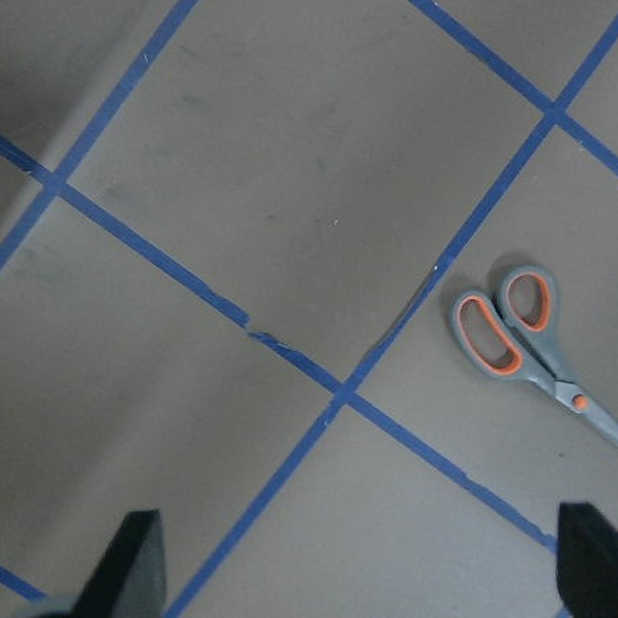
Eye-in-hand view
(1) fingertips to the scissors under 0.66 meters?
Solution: Yes.
